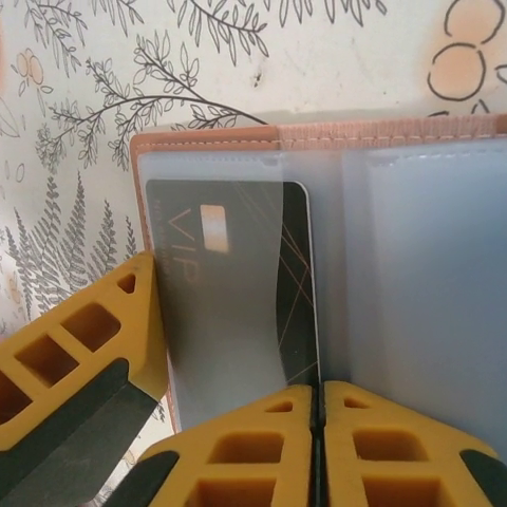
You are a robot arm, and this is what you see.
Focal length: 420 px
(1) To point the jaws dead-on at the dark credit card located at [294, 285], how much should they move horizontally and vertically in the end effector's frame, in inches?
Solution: Aligning the claw with the dark credit card located at [294, 285] in the gripper's own frame takes 0.2 inches left and 1.0 inches up.
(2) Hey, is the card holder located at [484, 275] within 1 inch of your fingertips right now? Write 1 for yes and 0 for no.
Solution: 0
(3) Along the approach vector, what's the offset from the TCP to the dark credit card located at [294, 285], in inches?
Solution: The approach depth from the fingertips to the dark credit card located at [294, 285] is about 0.4 inches.
